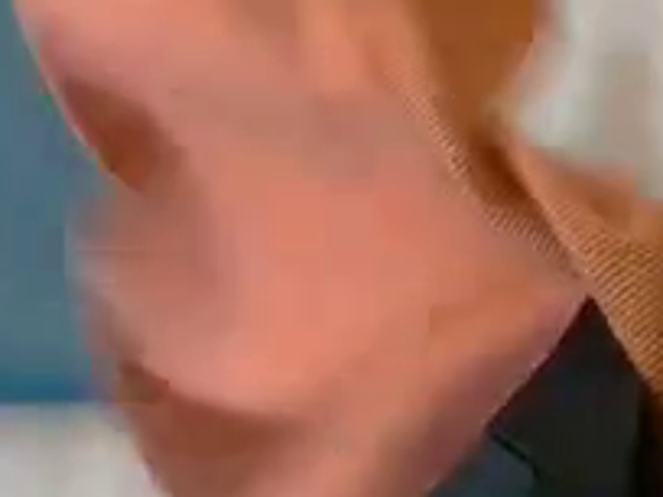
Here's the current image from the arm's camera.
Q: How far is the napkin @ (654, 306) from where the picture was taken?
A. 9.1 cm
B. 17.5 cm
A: A
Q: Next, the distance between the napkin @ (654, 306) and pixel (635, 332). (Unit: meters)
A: 0.003 m.
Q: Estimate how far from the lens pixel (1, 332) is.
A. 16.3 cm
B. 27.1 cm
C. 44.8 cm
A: C
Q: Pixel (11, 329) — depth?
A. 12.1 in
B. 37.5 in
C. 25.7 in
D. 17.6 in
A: D
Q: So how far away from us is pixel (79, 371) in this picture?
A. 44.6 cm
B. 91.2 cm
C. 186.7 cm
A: A
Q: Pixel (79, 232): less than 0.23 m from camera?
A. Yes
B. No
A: B
